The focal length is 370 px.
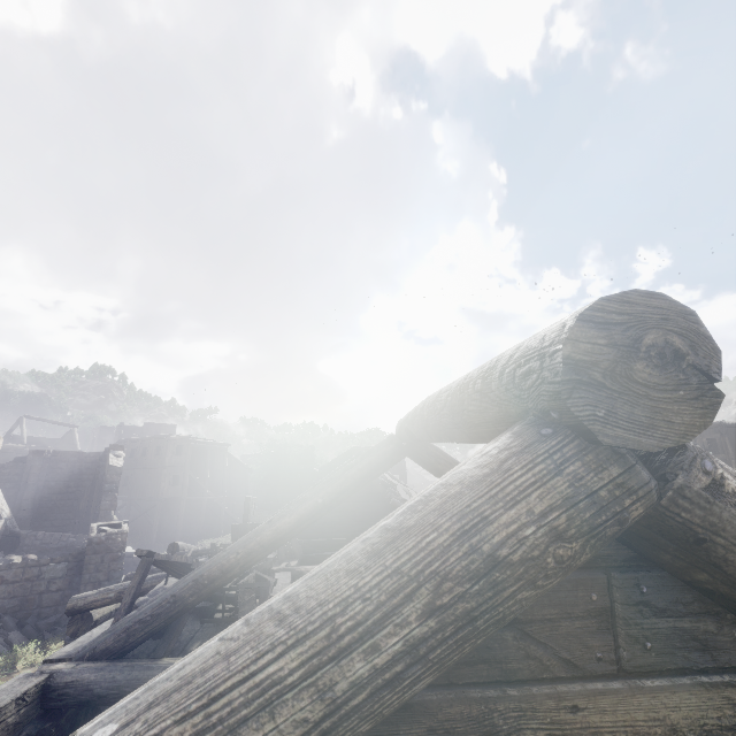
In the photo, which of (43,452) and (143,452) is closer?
(43,452)

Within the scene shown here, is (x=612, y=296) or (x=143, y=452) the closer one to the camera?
(x=612, y=296)

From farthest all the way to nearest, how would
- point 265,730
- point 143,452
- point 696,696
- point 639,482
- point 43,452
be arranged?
point 143,452, point 43,452, point 696,696, point 639,482, point 265,730

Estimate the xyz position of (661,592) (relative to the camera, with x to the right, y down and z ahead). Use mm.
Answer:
(936, 716, 1172)

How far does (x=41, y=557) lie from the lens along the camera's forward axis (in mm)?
17438

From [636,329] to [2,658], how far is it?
16.9 metres

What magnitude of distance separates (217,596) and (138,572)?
157cm

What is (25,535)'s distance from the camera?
57.7 ft

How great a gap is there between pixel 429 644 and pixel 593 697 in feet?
2.07

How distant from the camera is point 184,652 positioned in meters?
5.25

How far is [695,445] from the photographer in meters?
1.14

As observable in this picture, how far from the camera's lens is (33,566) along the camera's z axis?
44.6ft

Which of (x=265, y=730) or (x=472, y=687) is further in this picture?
(x=472, y=687)

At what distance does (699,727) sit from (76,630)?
12.1 m

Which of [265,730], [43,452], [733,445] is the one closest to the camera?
[265,730]

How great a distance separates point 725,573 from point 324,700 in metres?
1.18

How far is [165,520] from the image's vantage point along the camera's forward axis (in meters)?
35.3

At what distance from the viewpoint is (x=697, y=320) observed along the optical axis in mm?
1010

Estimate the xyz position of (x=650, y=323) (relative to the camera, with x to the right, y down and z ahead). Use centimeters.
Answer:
(77, -12, 101)

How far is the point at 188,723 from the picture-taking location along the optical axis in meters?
0.86

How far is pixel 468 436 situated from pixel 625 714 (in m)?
1.22

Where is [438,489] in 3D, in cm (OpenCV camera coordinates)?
(22, 37, 112)

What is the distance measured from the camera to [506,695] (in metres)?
1.07
